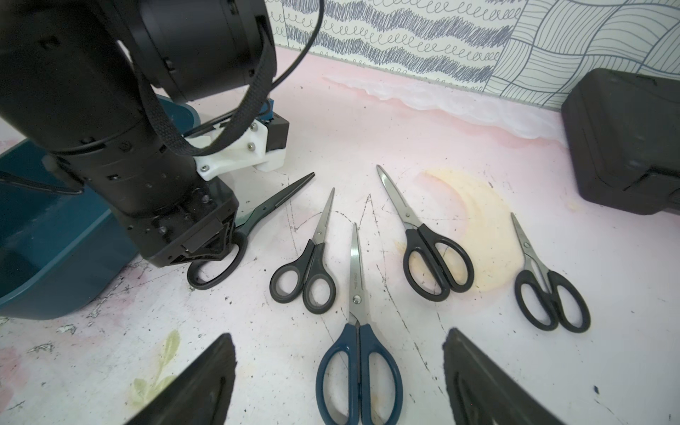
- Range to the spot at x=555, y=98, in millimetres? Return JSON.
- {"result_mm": 397}
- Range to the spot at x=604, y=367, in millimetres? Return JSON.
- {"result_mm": 197}
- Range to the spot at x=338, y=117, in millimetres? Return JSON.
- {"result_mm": 378}
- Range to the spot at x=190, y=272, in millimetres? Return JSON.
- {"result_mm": 242}
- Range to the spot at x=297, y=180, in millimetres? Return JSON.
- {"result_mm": 304}
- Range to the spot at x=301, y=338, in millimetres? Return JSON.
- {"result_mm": 212}
